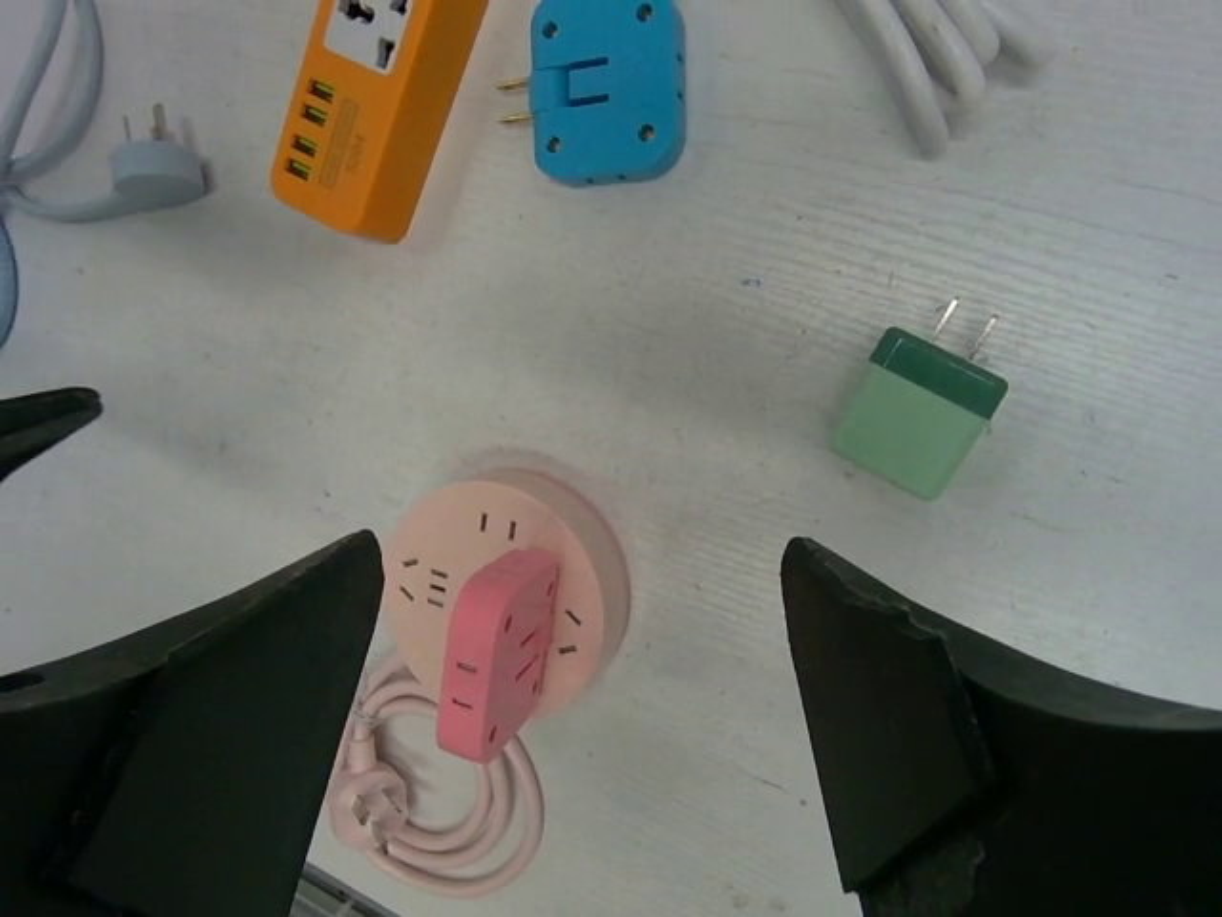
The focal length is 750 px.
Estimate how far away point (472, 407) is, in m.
0.321
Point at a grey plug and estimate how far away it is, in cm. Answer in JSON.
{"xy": [153, 176], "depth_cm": 32.6}
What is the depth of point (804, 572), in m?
0.134
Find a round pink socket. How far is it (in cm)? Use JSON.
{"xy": [596, 551], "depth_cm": 28.9}
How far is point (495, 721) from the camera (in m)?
0.249
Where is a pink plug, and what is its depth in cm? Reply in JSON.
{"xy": [501, 650], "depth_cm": 23.8}
